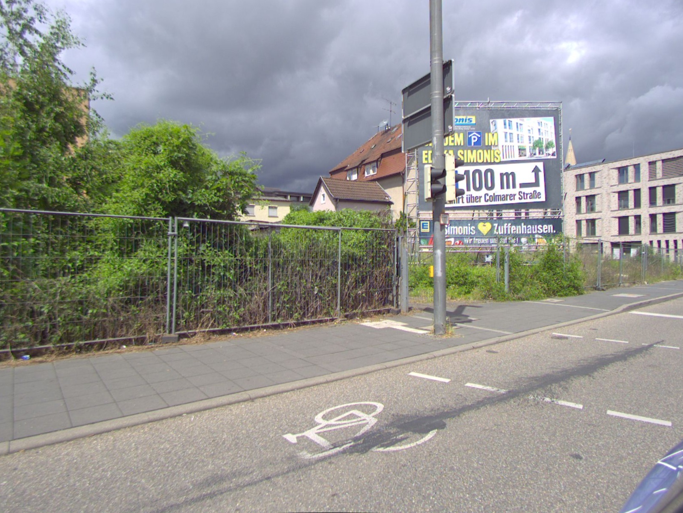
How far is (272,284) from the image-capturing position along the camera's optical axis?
8.07 metres

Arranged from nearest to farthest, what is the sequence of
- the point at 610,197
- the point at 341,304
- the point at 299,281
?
the point at 299,281, the point at 341,304, the point at 610,197

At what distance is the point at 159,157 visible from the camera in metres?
7.72

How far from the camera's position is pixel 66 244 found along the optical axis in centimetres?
902

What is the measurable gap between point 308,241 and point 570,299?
900 cm

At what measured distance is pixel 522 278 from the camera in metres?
14.0

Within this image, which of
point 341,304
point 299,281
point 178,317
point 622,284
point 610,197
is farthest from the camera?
point 610,197

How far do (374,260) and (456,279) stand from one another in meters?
5.79

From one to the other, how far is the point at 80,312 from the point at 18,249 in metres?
1.18

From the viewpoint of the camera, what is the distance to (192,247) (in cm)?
761

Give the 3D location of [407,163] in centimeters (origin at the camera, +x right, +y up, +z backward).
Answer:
(271, 370, -1761)

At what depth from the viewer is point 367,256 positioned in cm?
970

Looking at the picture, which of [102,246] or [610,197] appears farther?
[610,197]

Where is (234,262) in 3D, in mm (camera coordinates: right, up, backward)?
(-2254, -113, -8825)

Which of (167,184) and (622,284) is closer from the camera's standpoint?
(167,184)

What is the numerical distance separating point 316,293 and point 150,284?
3.16 metres

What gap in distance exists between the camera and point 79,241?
7611 millimetres

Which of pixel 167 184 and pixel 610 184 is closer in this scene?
pixel 167 184

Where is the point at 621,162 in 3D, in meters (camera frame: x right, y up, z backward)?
(38.44, 12.39, -59.14)

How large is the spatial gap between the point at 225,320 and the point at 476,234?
41.6 ft

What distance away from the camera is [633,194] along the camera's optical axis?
57878mm

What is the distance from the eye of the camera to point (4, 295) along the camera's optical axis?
558 cm

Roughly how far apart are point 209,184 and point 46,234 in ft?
10.6
